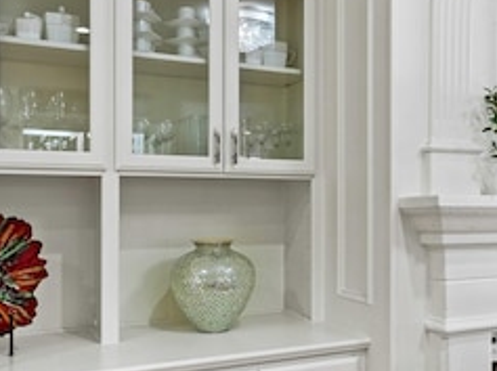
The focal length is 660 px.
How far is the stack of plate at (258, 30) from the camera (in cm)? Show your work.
Edge pixels: (255, 2), (255, 50)
Real span ≈ 19.4 cm
Apparent span = 50 − 2 = 48 px
Depth = focal length × real span ÷ apparent span = 660 × 19.4 ÷ 48 = 266.7 cm
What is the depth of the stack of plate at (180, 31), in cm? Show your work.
Edge pixels: (183, 5), (183, 58)
Real span ≈ 20.0 cm
Apparent span = 58 − 5 = 53 px
Depth = focal length × real span ÷ apparent span = 660 × 20.0 ÷ 53 = 249.1 cm
